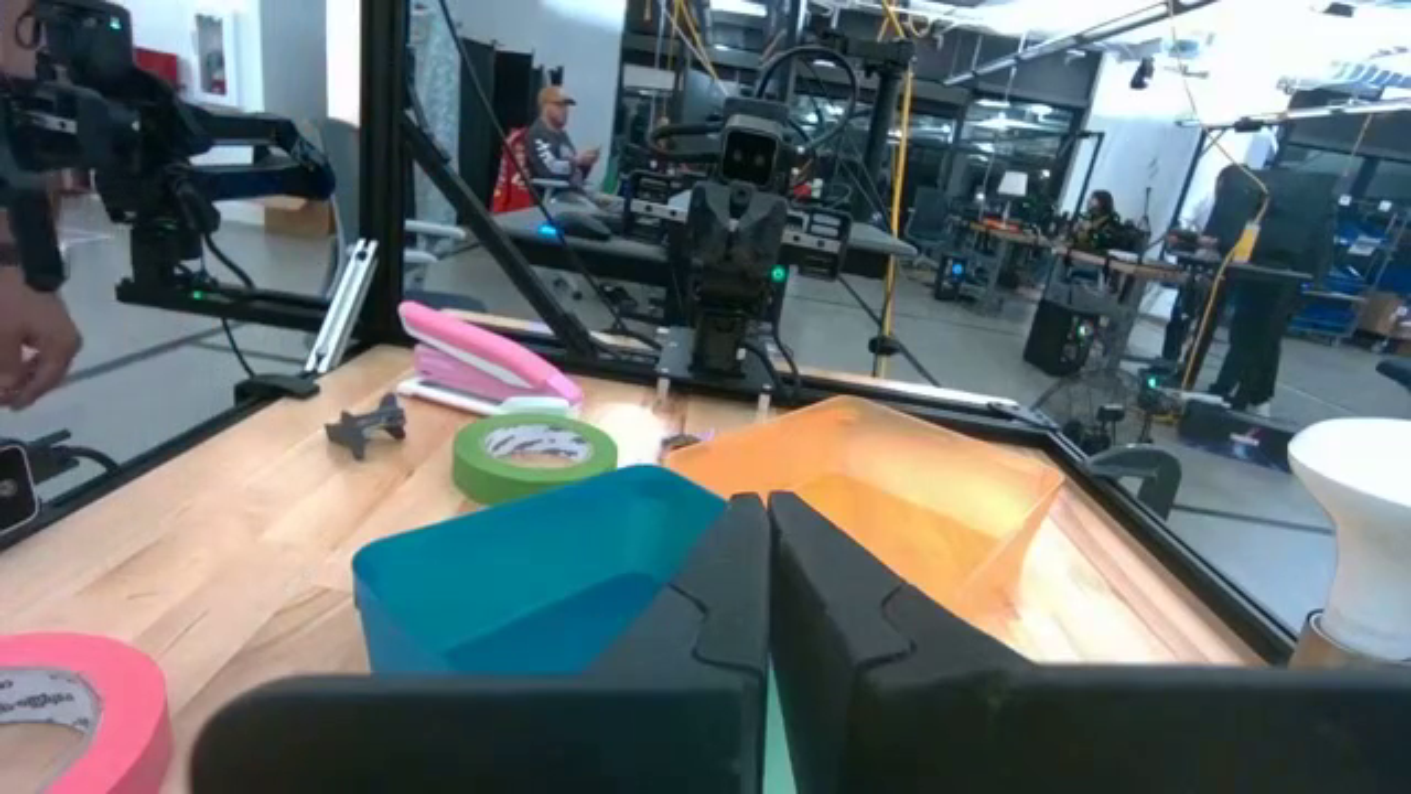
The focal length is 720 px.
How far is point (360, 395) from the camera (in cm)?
62.5
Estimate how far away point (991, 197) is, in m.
4.668
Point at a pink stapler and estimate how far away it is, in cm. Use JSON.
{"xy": [481, 376], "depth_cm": 61.0}
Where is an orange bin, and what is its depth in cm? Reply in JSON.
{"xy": [929, 492], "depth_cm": 58.7}
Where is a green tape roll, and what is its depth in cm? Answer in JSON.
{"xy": [497, 481], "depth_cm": 47.7}
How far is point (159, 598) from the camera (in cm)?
34.8
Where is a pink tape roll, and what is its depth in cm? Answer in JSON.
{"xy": [80, 682], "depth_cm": 27.1}
